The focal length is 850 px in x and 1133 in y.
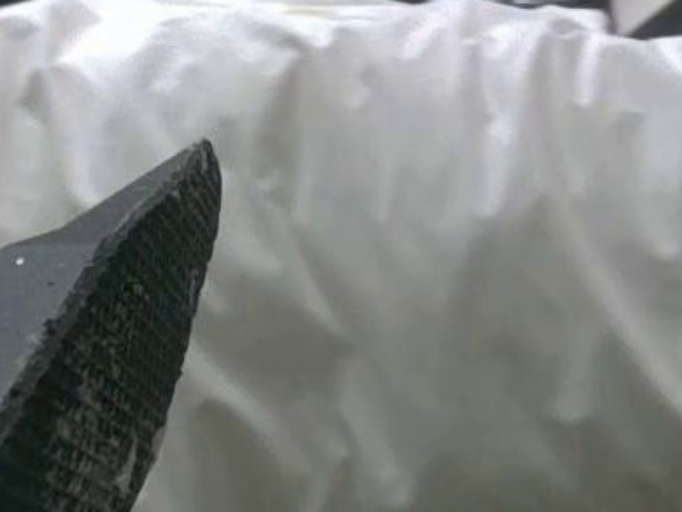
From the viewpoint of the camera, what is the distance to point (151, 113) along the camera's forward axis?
44.8cm

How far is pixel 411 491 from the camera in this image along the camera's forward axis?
1.402 feet

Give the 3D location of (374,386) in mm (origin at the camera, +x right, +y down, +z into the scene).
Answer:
(18, 47, 425)

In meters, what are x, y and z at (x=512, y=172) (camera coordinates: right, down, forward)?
(0.084, -0.030, 0.403)

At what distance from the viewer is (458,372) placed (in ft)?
1.340

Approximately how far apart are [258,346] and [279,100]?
92 mm

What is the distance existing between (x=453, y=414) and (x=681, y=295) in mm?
117

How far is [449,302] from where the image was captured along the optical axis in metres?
0.406

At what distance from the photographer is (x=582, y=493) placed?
1.324ft

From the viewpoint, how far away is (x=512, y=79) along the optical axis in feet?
1.378

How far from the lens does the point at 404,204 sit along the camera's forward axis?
0.415 m

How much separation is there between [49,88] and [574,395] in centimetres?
28.6

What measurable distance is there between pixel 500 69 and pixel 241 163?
0.135 meters

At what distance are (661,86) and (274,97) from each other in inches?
7.76

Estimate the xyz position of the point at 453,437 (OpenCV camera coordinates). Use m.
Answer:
(0.055, 0.065, 0.414)

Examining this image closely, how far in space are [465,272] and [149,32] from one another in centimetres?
19.9

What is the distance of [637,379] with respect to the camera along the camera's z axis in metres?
0.384

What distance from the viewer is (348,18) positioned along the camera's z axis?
1.535 ft
